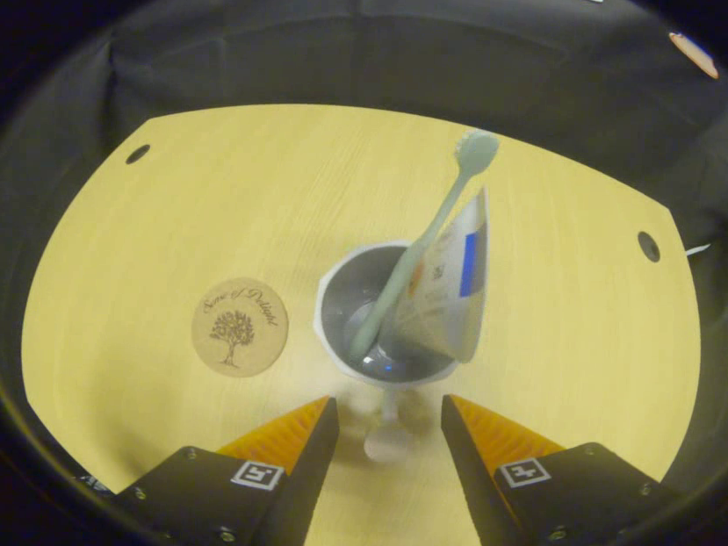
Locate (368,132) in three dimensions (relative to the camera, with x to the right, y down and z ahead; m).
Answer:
(0.001, -0.212, 0.332)

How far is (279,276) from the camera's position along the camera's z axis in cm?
24.2

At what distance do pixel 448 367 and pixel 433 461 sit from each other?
0.129 metres

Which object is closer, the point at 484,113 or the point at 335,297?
the point at 335,297

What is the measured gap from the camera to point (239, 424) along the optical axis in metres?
0.184

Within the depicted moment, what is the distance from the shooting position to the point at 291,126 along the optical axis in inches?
13.50

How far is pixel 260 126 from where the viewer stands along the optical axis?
348 millimetres

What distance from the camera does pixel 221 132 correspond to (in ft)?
1.141

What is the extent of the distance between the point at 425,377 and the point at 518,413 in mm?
138

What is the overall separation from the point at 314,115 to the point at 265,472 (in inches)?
17.66

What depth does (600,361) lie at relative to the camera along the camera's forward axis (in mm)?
188

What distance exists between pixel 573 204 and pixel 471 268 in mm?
328

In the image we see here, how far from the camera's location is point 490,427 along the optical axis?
98 mm

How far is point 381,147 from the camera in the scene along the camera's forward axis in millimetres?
316

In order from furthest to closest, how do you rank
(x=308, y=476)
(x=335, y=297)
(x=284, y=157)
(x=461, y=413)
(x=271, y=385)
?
(x=284, y=157) > (x=271, y=385) > (x=335, y=297) > (x=461, y=413) > (x=308, y=476)

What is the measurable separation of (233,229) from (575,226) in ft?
1.244

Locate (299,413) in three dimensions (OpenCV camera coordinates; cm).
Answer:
(-3.5, 8.0, 12.5)

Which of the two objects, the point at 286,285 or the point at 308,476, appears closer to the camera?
the point at 308,476

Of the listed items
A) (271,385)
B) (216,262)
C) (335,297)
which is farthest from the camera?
(216,262)

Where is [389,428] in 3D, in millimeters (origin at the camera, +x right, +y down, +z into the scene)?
(9, 75, 103)

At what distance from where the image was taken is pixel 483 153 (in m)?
0.090

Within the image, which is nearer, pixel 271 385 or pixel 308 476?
pixel 308 476

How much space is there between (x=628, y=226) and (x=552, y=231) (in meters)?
0.165
